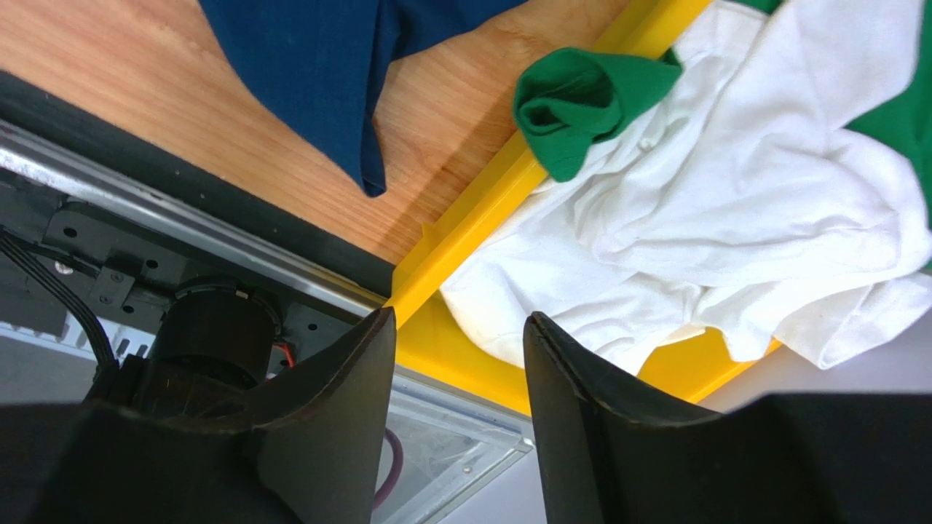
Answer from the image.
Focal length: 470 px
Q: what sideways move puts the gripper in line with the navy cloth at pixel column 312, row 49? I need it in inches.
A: left by 2.7 in
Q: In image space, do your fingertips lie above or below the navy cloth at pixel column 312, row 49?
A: below
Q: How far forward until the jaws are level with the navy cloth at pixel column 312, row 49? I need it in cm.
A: 13.4 cm
